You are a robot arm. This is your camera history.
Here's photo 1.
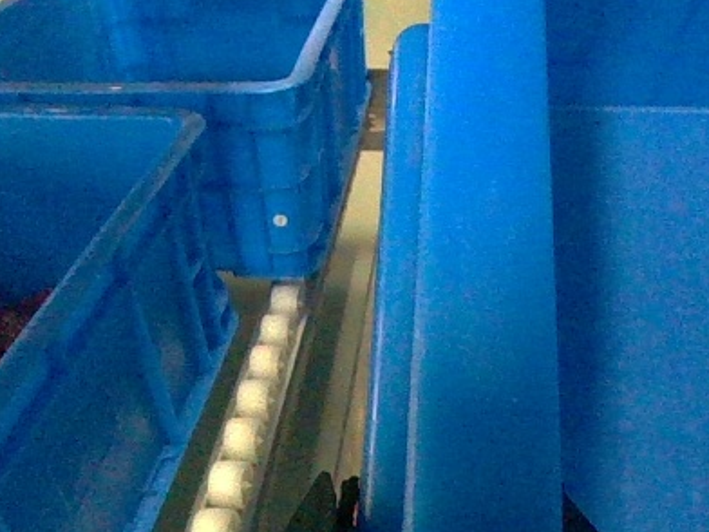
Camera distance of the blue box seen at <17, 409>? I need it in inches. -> about 11.2 inches
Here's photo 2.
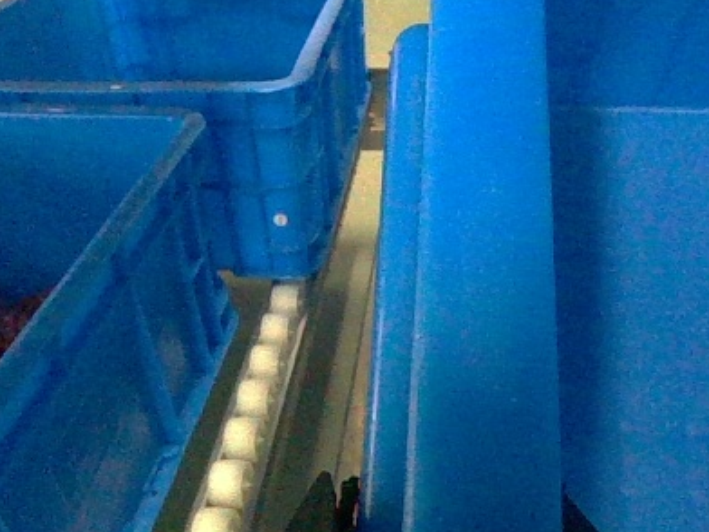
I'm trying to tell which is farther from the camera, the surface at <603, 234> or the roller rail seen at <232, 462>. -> the roller rail seen at <232, 462>
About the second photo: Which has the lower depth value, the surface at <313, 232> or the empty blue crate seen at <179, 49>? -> the surface at <313, 232>
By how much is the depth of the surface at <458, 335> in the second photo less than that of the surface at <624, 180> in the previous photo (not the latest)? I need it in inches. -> 7.9 inches
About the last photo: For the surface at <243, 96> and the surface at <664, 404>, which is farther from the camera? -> the surface at <243, 96>
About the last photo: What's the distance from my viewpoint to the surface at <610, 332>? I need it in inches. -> about 10.0 inches
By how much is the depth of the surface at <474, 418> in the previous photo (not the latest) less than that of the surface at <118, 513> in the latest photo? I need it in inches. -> 12.3 inches
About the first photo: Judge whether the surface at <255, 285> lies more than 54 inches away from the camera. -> no
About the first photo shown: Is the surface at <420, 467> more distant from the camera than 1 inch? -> yes
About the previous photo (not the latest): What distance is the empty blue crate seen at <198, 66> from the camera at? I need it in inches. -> about 36.4 inches
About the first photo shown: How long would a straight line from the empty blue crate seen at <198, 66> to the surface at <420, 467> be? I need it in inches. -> about 35.9 inches
